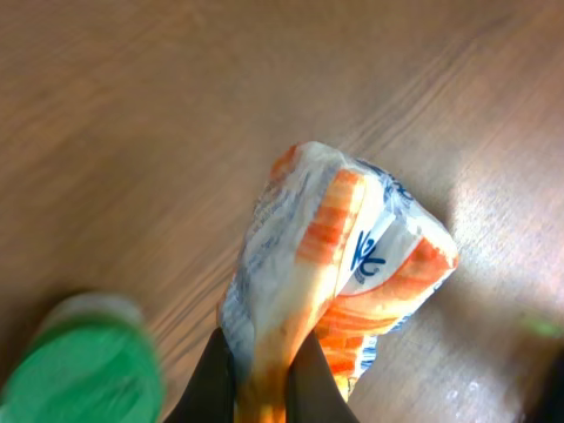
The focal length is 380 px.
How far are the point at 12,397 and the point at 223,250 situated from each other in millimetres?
149

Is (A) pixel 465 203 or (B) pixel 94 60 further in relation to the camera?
(A) pixel 465 203

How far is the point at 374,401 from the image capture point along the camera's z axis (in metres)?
0.33

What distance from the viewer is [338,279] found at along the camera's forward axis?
81 mm

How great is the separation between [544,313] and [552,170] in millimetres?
148

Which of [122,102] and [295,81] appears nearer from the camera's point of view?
[122,102]

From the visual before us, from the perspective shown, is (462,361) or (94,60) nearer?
(94,60)

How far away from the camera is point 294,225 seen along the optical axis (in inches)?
3.11

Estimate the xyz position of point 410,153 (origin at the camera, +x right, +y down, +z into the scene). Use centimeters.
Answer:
(11.0, -5.0, 33.8)

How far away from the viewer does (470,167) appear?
1.204 ft

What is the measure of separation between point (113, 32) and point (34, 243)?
5.67 inches

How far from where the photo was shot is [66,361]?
159 millimetres

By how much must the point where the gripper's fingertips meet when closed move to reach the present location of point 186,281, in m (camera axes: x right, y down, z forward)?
(-0.058, 0.015, 0.166)

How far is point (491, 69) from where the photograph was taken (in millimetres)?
376

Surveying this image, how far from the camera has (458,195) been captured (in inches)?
14.24

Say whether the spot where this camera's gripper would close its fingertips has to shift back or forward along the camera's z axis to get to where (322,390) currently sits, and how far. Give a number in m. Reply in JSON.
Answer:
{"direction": "back", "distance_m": 0.033}

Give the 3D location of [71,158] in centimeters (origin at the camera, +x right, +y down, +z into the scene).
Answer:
(-13.3, -3.4, 23.0)

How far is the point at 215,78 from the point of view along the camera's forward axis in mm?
267

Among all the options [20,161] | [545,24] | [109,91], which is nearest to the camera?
[20,161]

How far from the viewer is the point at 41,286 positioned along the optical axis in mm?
224

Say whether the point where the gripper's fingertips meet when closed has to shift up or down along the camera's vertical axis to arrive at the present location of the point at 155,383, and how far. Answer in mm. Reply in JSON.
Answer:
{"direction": "down", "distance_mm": 50}

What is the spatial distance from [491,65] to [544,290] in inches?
9.28

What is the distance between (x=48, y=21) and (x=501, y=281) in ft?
1.42

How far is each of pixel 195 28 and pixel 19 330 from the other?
228mm

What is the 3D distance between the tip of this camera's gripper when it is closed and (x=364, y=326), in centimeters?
2.9

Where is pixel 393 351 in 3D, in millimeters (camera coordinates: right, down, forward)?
(94, 120, 334)

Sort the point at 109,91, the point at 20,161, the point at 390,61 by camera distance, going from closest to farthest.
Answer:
the point at 20,161 < the point at 109,91 < the point at 390,61
